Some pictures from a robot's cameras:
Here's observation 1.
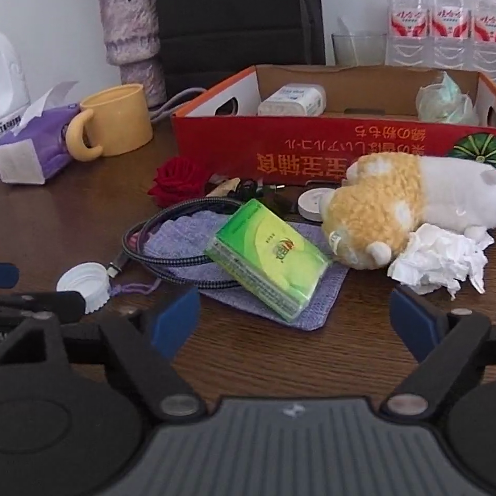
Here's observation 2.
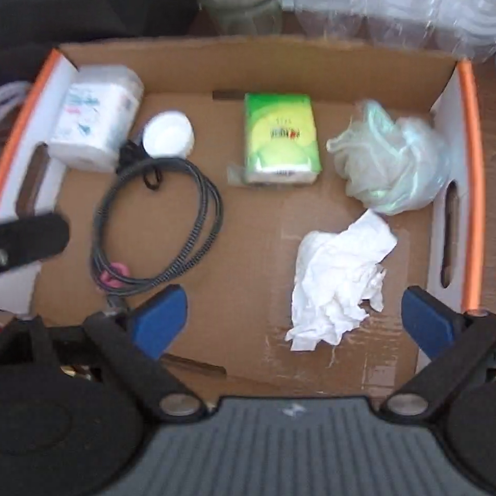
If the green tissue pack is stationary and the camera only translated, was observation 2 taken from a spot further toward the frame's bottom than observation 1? Yes.
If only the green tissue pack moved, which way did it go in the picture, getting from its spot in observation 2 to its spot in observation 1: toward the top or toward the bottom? Toward the bottom.
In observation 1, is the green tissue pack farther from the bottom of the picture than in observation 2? No.
